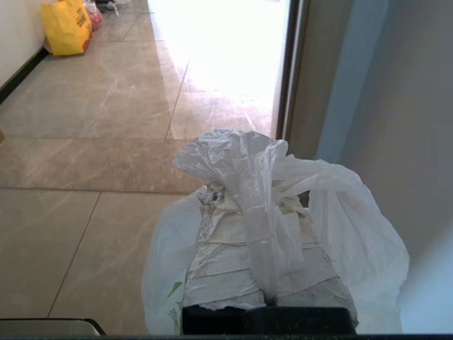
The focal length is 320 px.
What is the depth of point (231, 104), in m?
1.311
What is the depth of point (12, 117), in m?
1.305
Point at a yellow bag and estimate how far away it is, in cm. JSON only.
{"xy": [63, 13], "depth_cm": 152.2}
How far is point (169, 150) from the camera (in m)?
1.147
